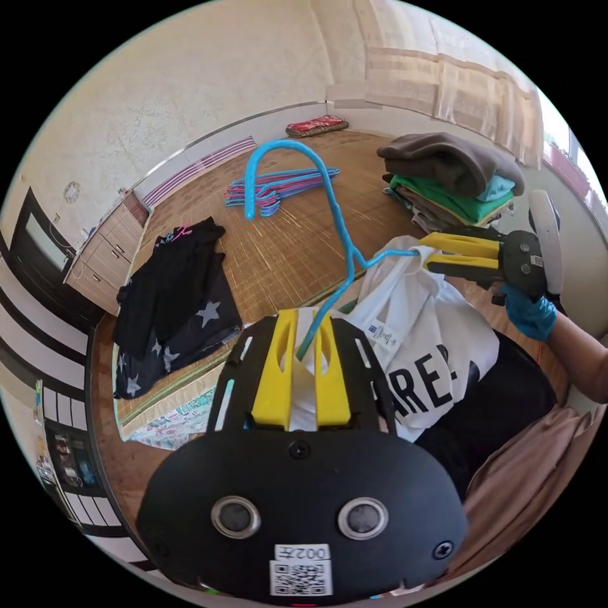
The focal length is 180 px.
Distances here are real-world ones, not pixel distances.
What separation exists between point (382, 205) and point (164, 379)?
858 mm

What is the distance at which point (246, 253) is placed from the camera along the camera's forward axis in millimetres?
521

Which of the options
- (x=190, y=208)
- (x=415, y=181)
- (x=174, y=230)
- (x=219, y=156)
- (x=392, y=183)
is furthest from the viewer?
(x=219, y=156)

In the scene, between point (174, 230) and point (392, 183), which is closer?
point (392, 183)

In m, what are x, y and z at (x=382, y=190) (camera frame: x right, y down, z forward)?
(0.303, -0.470, 0.589)

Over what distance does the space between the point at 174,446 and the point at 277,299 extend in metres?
0.773

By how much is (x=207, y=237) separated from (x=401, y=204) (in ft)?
2.349

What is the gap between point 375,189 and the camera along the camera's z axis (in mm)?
595

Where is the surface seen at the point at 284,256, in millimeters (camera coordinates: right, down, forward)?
(-61, -140, 477)

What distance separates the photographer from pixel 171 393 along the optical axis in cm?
34.4

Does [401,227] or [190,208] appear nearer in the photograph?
[401,227]

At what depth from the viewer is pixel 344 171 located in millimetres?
732

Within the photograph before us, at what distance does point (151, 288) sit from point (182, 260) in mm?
186

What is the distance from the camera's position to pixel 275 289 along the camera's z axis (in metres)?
0.425

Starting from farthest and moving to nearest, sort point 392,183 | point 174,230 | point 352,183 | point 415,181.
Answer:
point 174,230 > point 352,183 > point 392,183 > point 415,181

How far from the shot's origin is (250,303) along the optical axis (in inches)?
16.52

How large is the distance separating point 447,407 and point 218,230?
79.1cm

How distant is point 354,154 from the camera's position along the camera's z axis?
87.3 cm

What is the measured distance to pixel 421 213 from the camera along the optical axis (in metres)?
0.421

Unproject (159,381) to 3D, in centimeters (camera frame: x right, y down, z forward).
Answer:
(-39.9, 19.9, 36.2)

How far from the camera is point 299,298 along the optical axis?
0.398 meters

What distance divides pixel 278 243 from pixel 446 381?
1.684 feet
